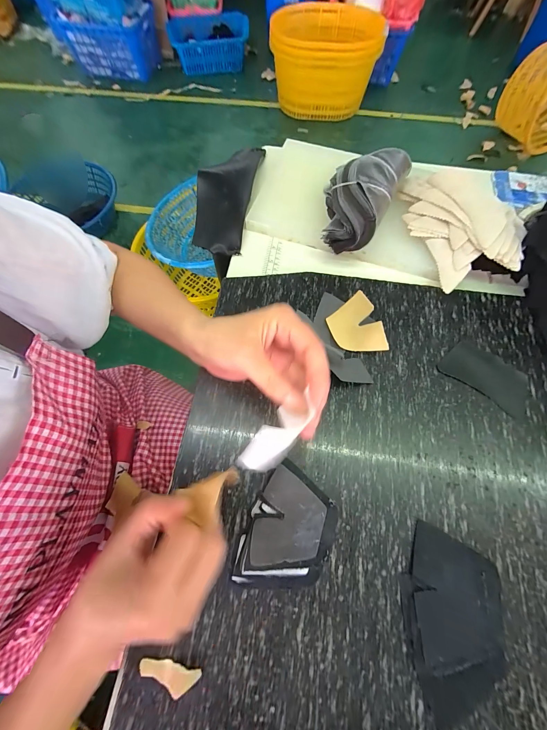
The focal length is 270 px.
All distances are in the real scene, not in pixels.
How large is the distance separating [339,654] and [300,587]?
0.054 metres

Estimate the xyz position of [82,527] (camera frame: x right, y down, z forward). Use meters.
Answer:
(-0.188, 0.160, 0.266)

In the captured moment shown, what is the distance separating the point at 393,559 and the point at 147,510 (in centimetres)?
21.9

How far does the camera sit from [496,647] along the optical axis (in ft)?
0.720

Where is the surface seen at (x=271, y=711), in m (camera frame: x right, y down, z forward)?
(-0.001, 0.267, 0.209)

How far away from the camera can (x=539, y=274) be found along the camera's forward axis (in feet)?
1.124

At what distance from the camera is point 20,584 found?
20.3 centimetres

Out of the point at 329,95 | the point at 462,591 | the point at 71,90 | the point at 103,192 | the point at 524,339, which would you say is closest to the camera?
the point at 462,591

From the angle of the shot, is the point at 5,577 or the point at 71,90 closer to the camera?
the point at 5,577

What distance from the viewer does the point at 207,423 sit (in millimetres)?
290

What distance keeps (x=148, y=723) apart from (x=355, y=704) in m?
0.159

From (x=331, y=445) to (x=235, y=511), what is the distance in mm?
115

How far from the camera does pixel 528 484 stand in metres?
0.268

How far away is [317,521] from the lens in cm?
24.7

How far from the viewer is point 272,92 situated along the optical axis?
189.1 cm

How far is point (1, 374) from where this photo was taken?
0.636 feet

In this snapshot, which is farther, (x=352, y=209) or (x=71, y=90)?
(x=71, y=90)

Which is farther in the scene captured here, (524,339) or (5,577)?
(524,339)

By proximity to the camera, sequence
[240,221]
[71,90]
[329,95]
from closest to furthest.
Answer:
1. [240,221]
2. [329,95]
3. [71,90]

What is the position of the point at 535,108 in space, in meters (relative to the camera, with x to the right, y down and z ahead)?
(1.501, -1.470, 1.551)

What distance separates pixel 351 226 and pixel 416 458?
285 millimetres

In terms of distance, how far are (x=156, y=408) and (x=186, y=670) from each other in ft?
0.963

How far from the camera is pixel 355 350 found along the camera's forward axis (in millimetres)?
316
